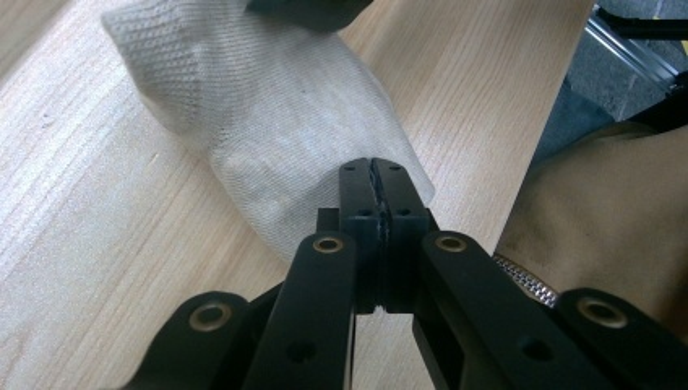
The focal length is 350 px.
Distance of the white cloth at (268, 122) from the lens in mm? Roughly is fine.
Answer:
84 mm or so.
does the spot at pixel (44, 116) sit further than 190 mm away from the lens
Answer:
No.
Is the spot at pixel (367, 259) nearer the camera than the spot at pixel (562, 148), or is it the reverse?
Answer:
The spot at pixel (367, 259), I think.
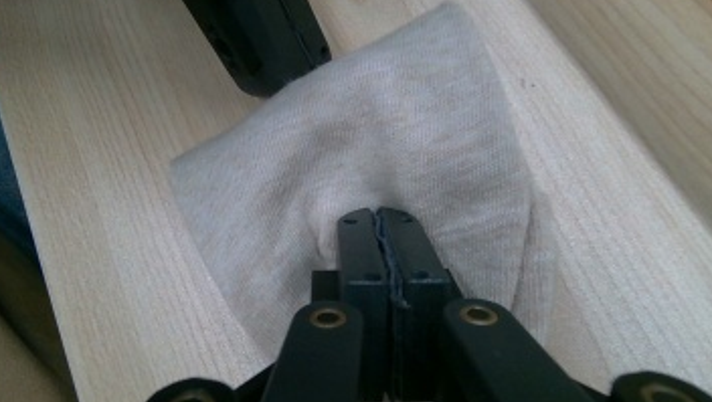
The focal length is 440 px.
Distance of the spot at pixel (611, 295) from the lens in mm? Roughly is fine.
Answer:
112 mm or so.
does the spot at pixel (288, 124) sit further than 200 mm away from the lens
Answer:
No.
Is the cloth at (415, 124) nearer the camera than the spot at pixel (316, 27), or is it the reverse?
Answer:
The cloth at (415, 124), I think.
